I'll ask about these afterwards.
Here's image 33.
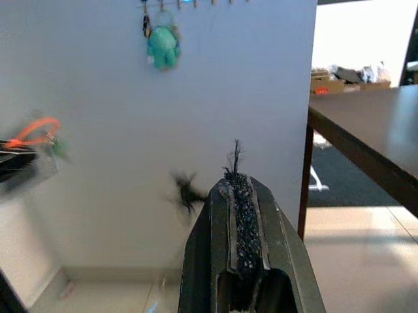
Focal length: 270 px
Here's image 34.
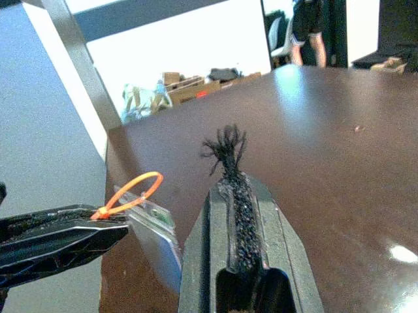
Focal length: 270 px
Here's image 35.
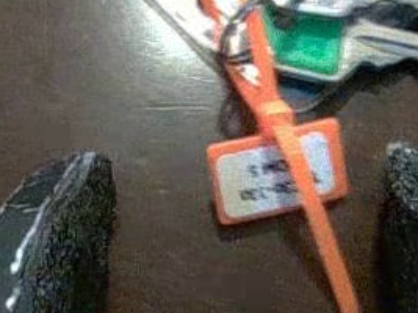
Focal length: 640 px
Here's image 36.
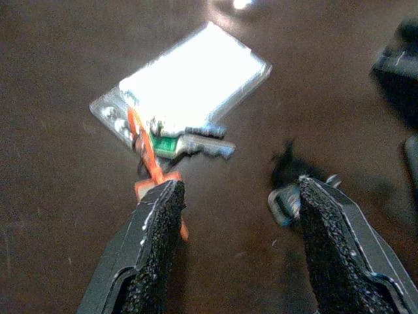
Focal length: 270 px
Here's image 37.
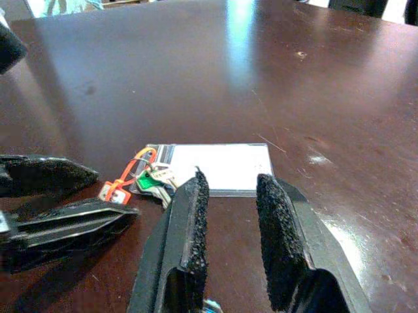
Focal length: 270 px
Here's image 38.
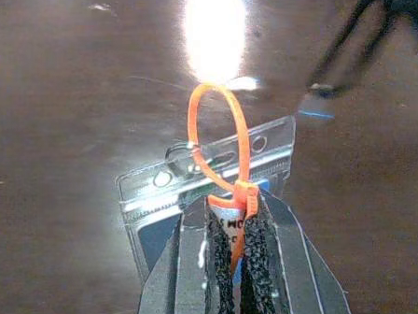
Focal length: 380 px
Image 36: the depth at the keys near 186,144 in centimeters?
15.5 cm

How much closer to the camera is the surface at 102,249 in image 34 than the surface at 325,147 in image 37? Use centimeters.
7.7 cm

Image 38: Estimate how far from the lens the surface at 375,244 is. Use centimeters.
20.0 cm

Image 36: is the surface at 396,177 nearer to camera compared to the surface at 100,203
nope

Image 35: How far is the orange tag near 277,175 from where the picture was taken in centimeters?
11.1 cm

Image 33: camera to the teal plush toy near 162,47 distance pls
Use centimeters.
63.0 cm

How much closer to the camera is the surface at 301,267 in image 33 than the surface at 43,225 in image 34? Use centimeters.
6.7 cm

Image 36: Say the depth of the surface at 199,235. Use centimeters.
13.5 cm

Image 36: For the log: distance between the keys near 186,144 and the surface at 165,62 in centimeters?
6.5 cm

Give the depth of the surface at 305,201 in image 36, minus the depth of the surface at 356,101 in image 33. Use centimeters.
-72.6 cm

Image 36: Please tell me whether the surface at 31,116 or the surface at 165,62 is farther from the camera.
the surface at 165,62

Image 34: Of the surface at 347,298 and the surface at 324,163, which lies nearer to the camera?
the surface at 347,298

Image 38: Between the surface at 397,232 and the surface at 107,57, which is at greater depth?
the surface at 107,57

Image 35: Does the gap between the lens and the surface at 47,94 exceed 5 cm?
yep

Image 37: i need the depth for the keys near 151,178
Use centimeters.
19.4 cm

